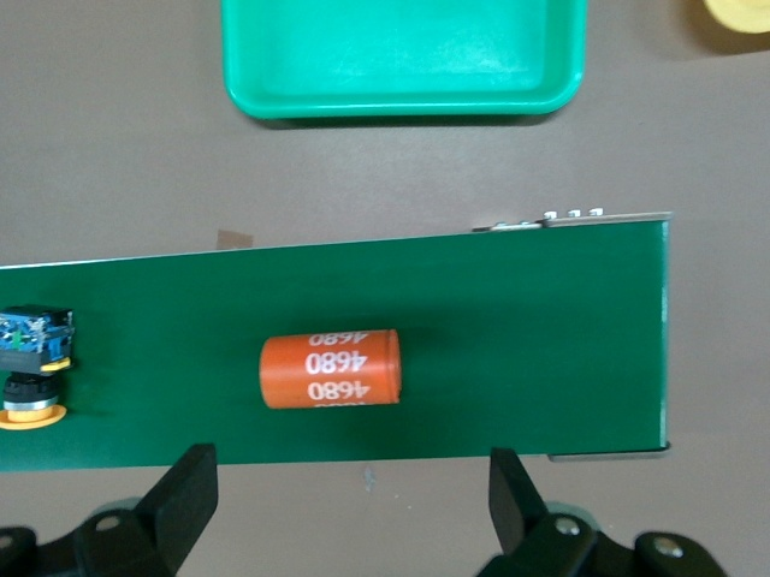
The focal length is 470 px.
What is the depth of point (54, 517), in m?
0.420
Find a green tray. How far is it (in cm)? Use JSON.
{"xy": [301, 57], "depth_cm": 34.9}
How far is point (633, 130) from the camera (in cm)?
34.0
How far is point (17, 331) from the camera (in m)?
0.296
